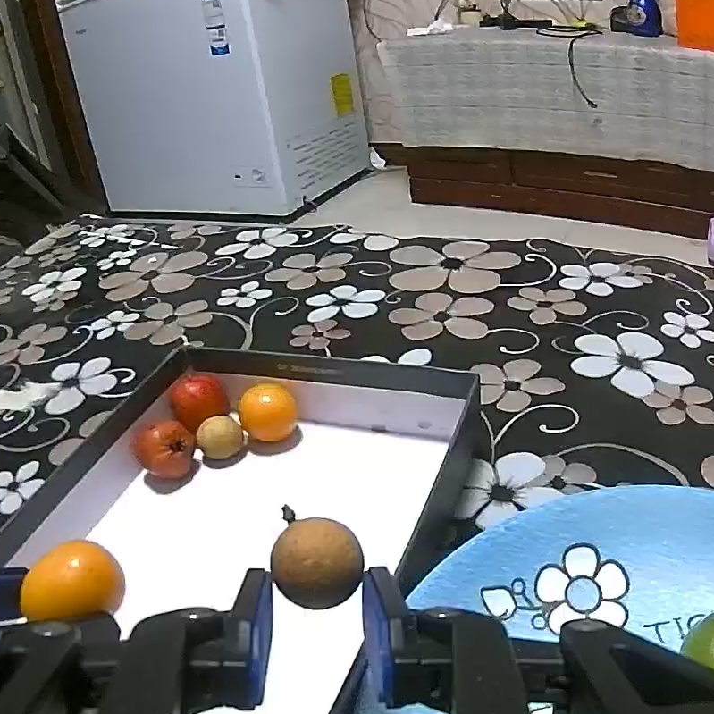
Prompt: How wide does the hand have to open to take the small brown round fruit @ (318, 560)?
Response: Approximately 0.8in

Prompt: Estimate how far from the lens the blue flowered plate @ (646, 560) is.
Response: Approximately 9.3in

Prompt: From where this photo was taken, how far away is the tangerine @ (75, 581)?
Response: Approximately 8.0in

